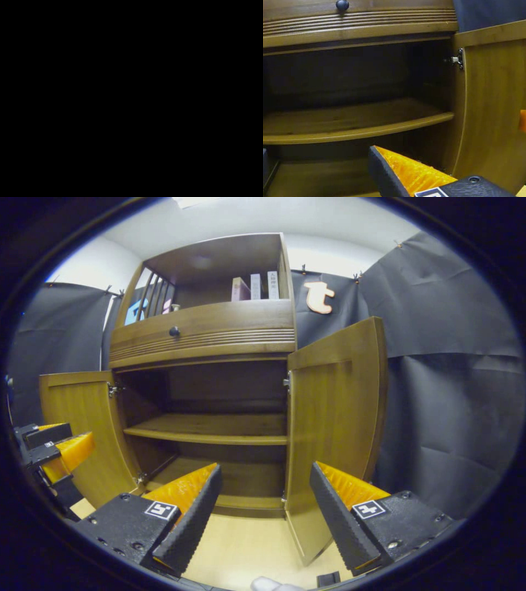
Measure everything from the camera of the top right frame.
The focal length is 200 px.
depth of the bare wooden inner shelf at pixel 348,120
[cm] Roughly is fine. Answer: Estimated at 50cm.
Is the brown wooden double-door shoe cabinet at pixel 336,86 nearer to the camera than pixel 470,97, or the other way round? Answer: I'd say pixel 470,97.
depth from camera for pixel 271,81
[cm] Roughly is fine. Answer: Approximately 61cm.
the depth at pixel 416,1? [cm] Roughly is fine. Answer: About 39cm from the camera.
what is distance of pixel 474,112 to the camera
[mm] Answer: The depth is 433mm.
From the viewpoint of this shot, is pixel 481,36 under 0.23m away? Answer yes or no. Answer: no
